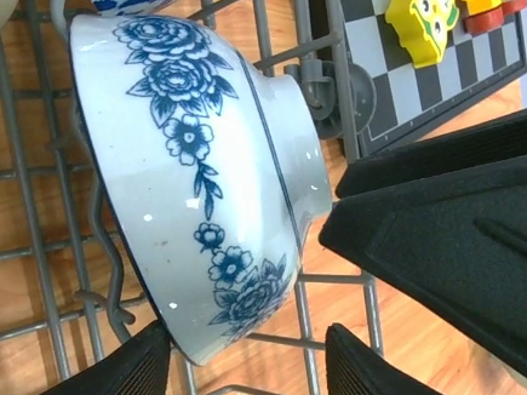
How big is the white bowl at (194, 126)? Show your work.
Real size ~ 9.0 cm
Opposite edges: (153, 16), (271, 314)
Apparent size = sqrt((271 - 153)**2 + (314 - 16)**2) = 321 px
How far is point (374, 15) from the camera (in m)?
0.326
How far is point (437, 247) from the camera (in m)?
0.121
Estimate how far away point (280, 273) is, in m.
0.148
